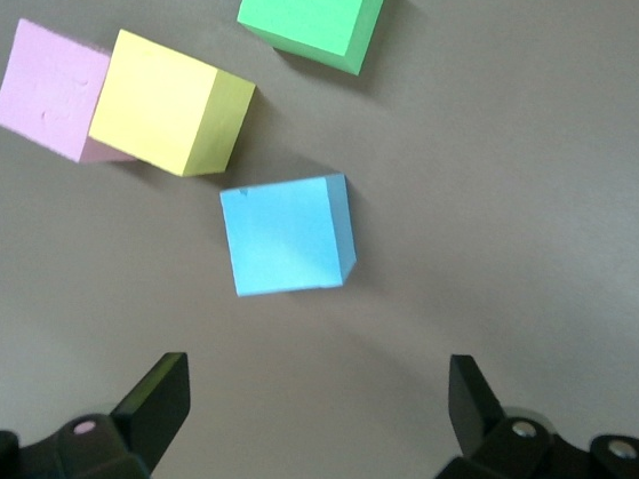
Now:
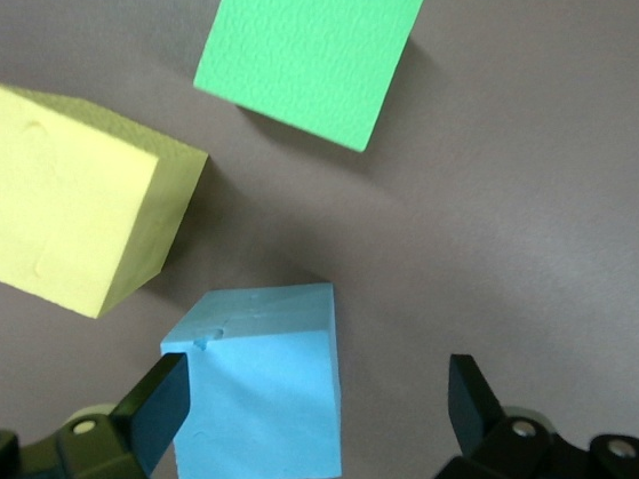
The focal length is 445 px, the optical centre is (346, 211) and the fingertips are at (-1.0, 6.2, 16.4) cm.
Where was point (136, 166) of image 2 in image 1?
[204, 76]
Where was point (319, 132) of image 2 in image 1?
[315, 45]
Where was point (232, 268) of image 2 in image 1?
[275, 167]
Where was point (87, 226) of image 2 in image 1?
[176, 116]
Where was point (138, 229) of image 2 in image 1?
[206, 120]
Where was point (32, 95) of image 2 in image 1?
[146, 38]
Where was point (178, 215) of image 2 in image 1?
[236, 126]
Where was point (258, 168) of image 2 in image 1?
[291, 94]
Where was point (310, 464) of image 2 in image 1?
[321, 276]
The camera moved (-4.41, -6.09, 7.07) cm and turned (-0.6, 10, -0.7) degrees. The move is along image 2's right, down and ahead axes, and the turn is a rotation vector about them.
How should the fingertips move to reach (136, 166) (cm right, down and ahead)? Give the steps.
Match in image 1: (204, 76)
Lens distortion: small
With the camera's turn undone = (204, 76) rotated by (0.6, -10, 0.7) degrees = (114, 58)
Parallax in y = 58 - 166 = -108 px
Pixels from centre = 58 - 211 = -153 px
Depth = (focal length · move down - pixels from centre · move ahead) / parallax = (445 · (-6.09) - (-153) · 7.07) / (-108) = (-2710.05 - (-1081.71)) / (-108) = -1628.34 / (-108) = 15.1 cm
Right of the camera = (x - centre x) · depth / focal length = (136 - 346) · 15.1 / 445 = -7.1 cm
Down from the camera = (y - centre y) · depth / focal length = (166 - 211) · 15.1 / 445 = -1.5 cm
From the fingertips = (right, down, depth) - fingertips = (-7.1, -1.5, 15.1) - (-1.0, 6.2, 16.4) = (-6.1, -7.7, -1.3) cm
Would the fingertips close on that exact spot? no
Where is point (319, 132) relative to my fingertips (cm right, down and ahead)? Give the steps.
Match in image 1: (315, 45)
Lens distortion: small
With the camera's turn undone = (315, 45) rotated by (0.6, -10, 0.7) degrees = (237, 34)
Parallax in y = 34 - 132 = -98 px
Pixels from centre = 34 - 211 = -177 px
Depth = (focal length · move down - pixels from centre · move ahead) / parallax = (445 · (-6.09) - (-177) · 7.07) / (-98) = (-2710.05 - (-1251.39)) / (-98) = -1458.66 / (-98) = 14.9 cm
Right of the camera = (x - centre x) · depth / focal length = (319 - 346) · 14.9 / 445 = -0.9 cm
Down from the camera = (y - centre y) · depth / focal length = (132 - 211) · 14.9 / 445 = -2.6 cm
From the fingertips = (right, down, depth) - fingertips = (-0.9, -2.6, 14.9) - (-1.0, 6.2, 16.4) = (0.1, -8.8, -1.5) cm
Would the fingertips close on that exact spot? no
